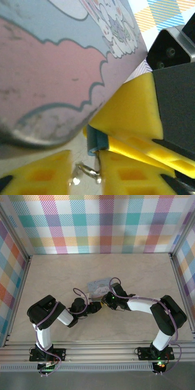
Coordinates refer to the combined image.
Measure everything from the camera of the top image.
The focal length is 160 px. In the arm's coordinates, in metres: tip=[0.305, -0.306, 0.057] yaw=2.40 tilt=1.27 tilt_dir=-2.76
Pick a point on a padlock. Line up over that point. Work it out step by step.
Padlock: pixel (96, 140)
Going straight down, the gripper lands at: (85, 158)
Offset right in the picture ≈ -0.003 m
Offset up in the picture ≈ 0.008 m
Picture right, in the arm's axes = (cos(yaw), sin(yaw)) = (cos(2.40), sin(2.40)) = (-0.737, 0.675)
Picture up, in the arm's axes = (-sin(yaw), cos(yaw)) = (-0.675, -0.737)
Move = offset right × picture right + offset up × picture up = -0.003 × (-0.737, 0.675) + 0.008 × (-0.675, -0.737) = (-0.003, -0.008) m
Target = tip + move = (0.305, -0.306) + (-0.003, -0.008) = (0.302, -0.314) m
Distance to move = √((-0.003)² + (-0.008)²) = 0.009 m
Lined up to begin with (within 0.02 m)? 0.009 < 0.02, so yes
